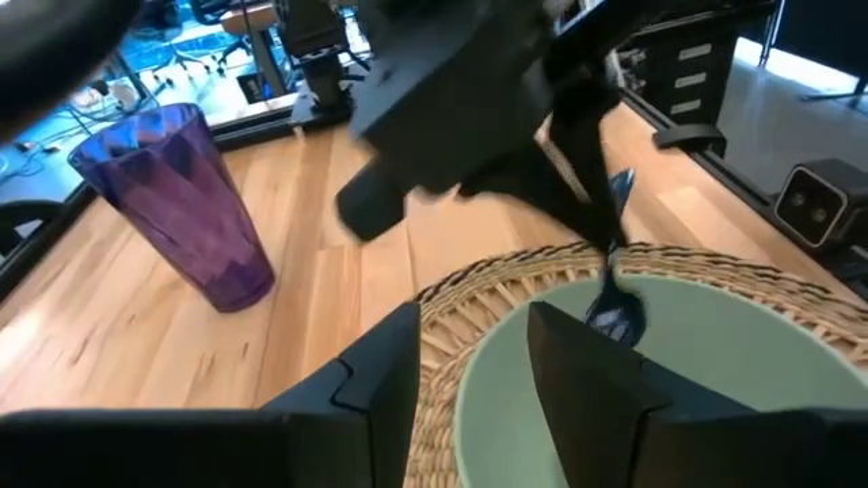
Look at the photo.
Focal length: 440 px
What vertical correction in the tool frame aligns the tool tip with the bowl at pixel <727, 343>?
[A] up: 0.055 m [B] down: 0.055 m
[B] down: 0.055 m

is the bowl at pixel <727, 343> left of the jaws
[A] No [B] Yes
[A] No

Compute the distance from the fingertips to the spoon at pixel <616, 311>.
[A] 0.137 m [B] 0.291 m
[A] 0.137 m

How far should the end effector advance along its axis to be level with the bowl at pixel <727, 343>?
[A] 0.332 m [B] 0.206 m [C] 0.079 m [D] 0.128 m
[C] 0.079 m

